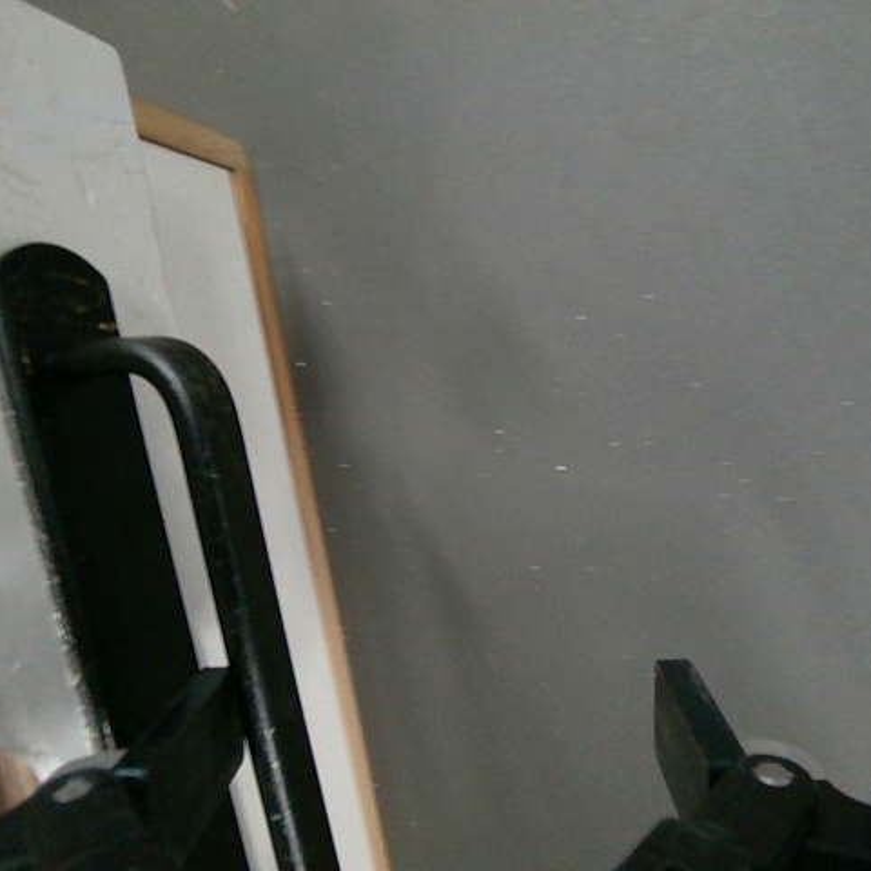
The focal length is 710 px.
**From the wrist camera's point of view, how high or low is the black bar handle located at 220,543 relative to the gripper's aim?
(A) 1.8 inches down (B) 1.8 inches up**
(B) 1.8 inches up

**Should you shift left or right to be lined up with the black bar handle located at 220,543?
(A) right (B) left**
(B) left

